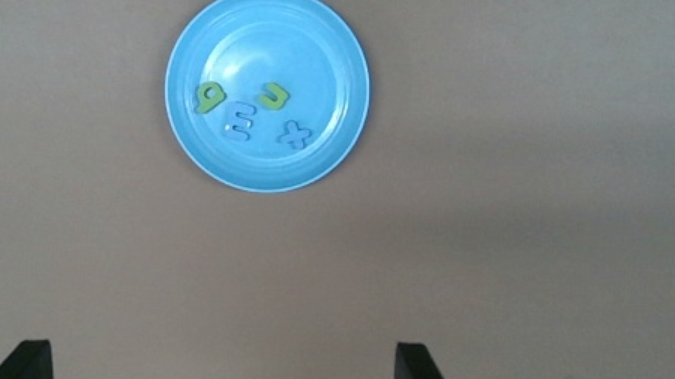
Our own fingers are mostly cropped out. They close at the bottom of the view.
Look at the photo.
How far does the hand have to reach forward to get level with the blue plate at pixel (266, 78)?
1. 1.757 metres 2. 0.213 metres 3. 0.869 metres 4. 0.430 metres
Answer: 4
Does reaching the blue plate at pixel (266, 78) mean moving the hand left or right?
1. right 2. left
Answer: 1
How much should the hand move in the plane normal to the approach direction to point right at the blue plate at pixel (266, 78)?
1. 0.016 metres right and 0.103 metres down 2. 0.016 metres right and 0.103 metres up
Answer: 2
